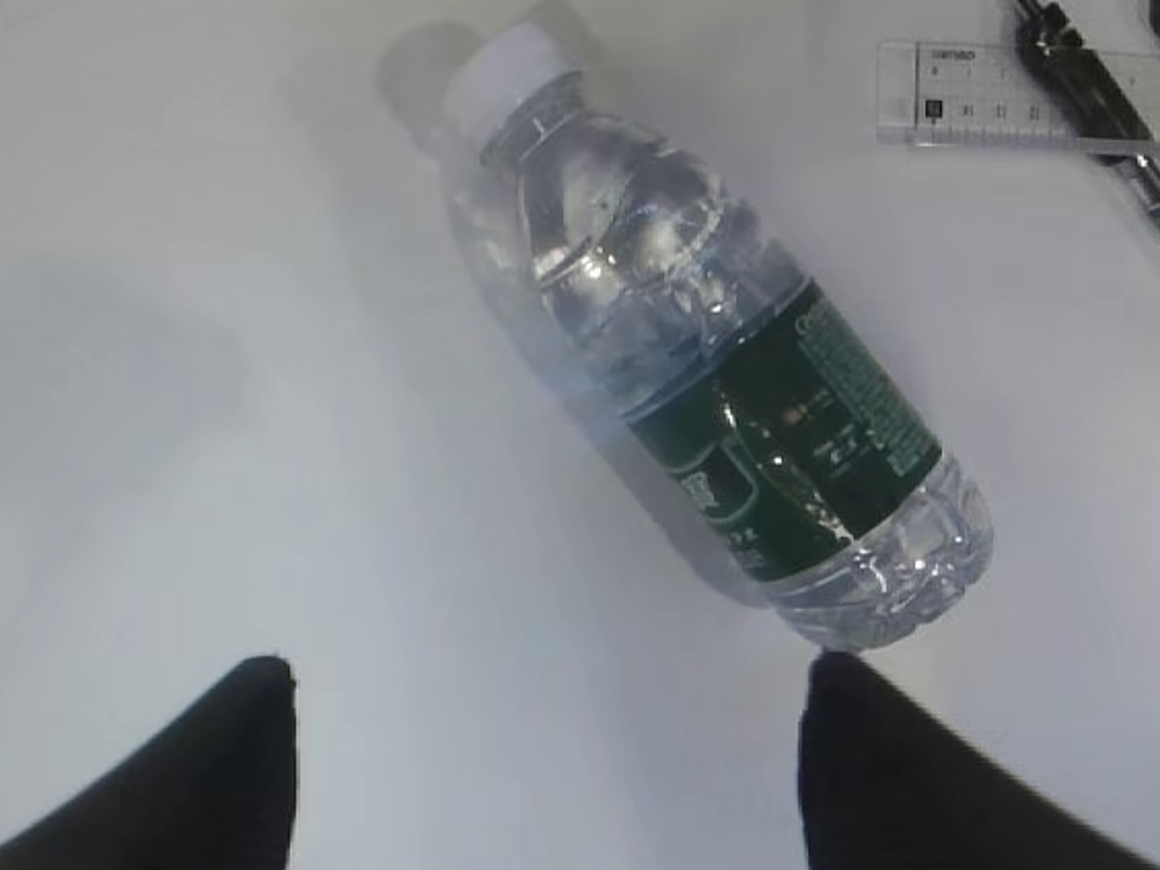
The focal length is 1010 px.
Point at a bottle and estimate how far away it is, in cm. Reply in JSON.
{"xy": [714, 391], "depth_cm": 24.0}
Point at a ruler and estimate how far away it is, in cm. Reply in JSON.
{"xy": [1023, 91], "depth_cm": 29.6}
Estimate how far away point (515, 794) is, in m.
0.292
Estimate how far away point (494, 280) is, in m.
0.287
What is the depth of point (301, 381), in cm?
28.2
